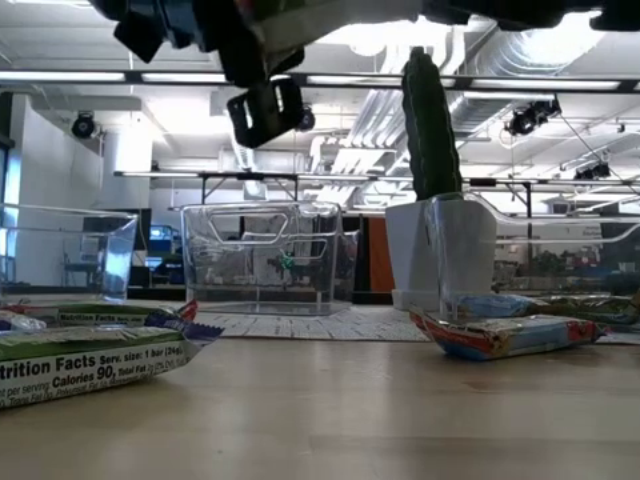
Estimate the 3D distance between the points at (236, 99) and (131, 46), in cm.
12.6
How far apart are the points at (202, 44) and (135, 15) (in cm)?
9.5
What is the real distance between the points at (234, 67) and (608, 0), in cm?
21.0
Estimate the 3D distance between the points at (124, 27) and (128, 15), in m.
0.010
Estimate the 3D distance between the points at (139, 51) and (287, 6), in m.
0.130
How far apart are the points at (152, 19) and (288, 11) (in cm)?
10.0
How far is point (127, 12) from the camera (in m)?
0.341
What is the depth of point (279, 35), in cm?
23.7
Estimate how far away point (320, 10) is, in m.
0.327
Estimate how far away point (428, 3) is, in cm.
28.3
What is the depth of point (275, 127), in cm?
31.7
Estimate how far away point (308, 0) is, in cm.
31.0
